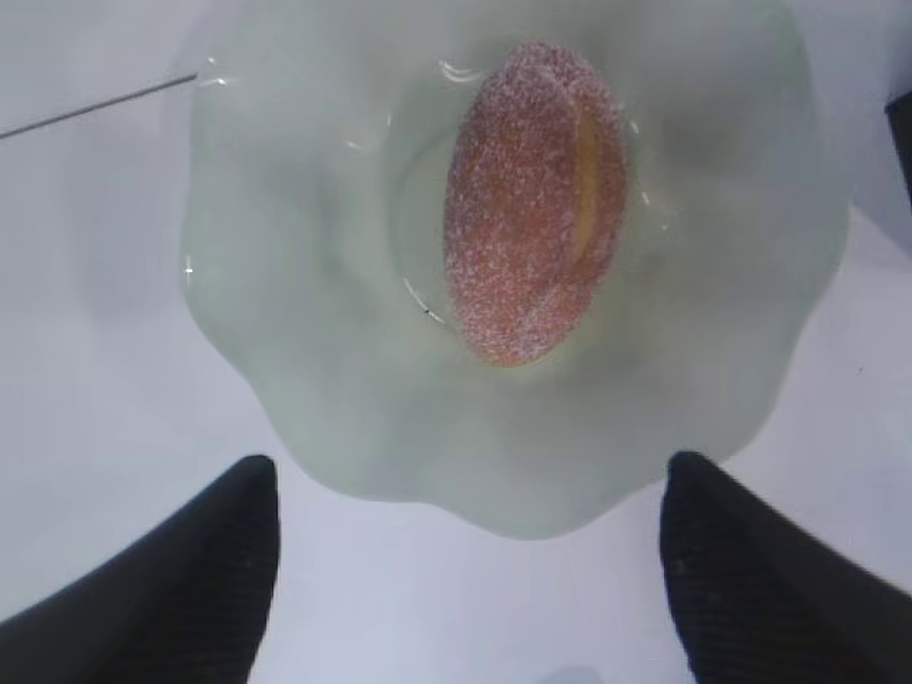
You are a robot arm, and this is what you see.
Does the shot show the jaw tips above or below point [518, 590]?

above

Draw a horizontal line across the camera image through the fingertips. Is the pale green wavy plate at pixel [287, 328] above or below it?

above

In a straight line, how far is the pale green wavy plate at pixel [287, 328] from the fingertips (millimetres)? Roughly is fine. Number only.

144

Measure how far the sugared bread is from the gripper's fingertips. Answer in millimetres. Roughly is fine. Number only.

123

